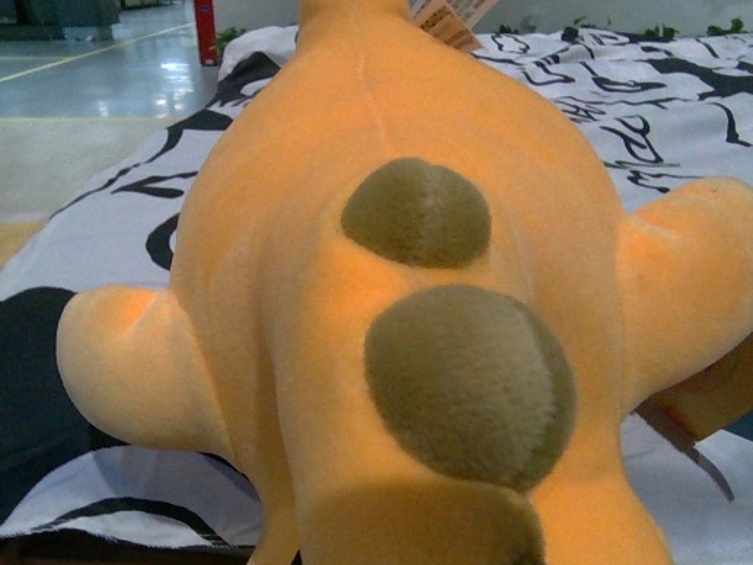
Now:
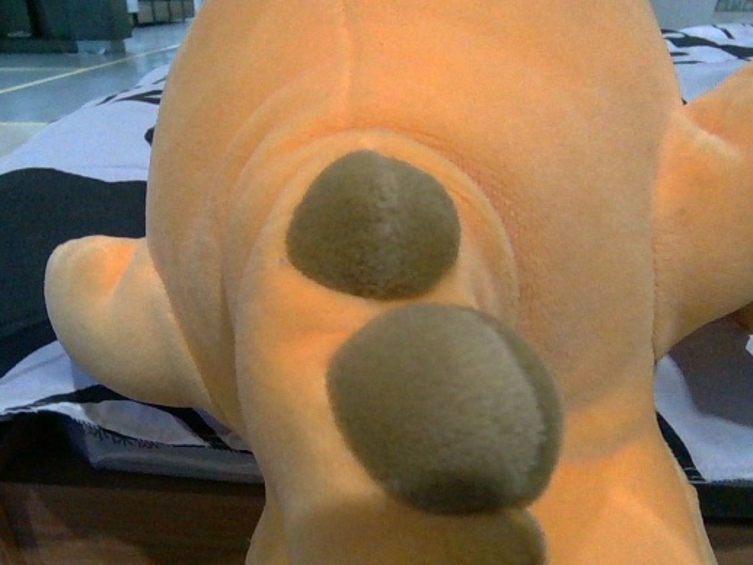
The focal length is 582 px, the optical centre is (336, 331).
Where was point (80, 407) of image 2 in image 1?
[95, 520]
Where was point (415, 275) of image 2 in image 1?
moved
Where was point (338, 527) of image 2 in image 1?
moved
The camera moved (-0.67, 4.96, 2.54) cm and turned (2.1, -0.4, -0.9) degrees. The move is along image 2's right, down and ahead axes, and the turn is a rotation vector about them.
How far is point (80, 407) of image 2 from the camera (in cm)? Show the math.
Match in image 1: (95, 520)
Lens distortion: small
With the camera's turn undone = (95, 520) rotated by (-2.1, 0.4, 0.9) degrees = (94, 539)
Disparity in y = 539 - 407 = 132 px
Pixels from centre = 539 - 331 = 208 px
Depth = (focal length × move down - pixels from centre × move ahead) / disparity = (582 × 4.96 - 208 × 2.54) / 132 = (2886.72 - 528.32) / 132 = 2358.4 / 132 = 17.9 cm
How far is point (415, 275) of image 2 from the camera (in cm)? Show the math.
Match in image 1: it moved, so can't triangulate
Estimated depth ≈ 6.1 cm
